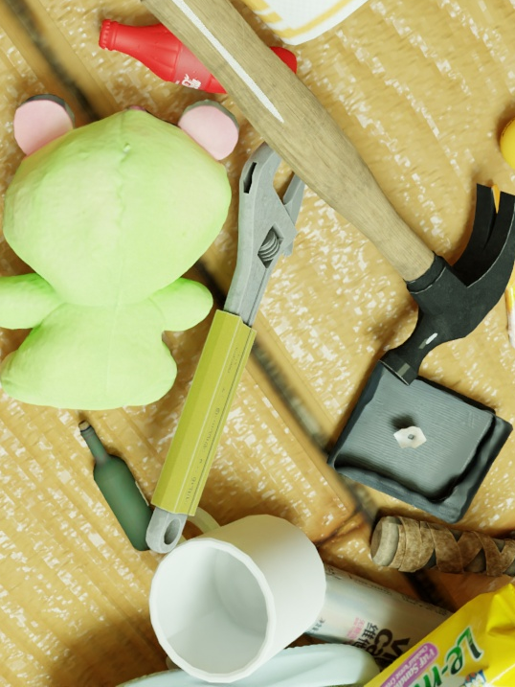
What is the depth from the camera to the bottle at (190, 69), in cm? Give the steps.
Opposite edges: (99, 32), (296, 71)
Real span across the view: about 12.2 cm
Apparent span = sqrt((296 - 99)^2 + (71 - 32)^2) = 201 px
Focal length: about 880 px
Distance = focal length * real span / apparent span = 880 * 12.2 / 201 = 53.4 cm
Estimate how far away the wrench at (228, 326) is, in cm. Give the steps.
Opposite edges: (275, 152), (163, 554)
Real span across the view: about 26.5 cm
Apparent span = sqrt((275 - 163)^2 + (554 - 152)^2) = 417 px
Distance = focal length * real span / apparent span = 880 * 26.5 / 417 = 55.9 cm
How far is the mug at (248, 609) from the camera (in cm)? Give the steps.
Opposite edges: (163, 650), (309, 539)
Real span across the view: about 12.5 cm
Apparent span = sqrt((309 - 163)^2 + (650 - 539)^2) = 183 px
Distance = focal length * real span / apparent span = 880 * 12.5 / 183 = 60.1 cm
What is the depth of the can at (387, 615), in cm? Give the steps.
Opposite edges: (325, 566), (450, 615)
Real span across the view: about 10.2 cm
Apparent span = sqrt((450 - 325)^2 + (615 - 566)^2) = 134 px
Distance = focal length * real span / apparent span = 880 * 10.2 / 134 = 67.0 cm
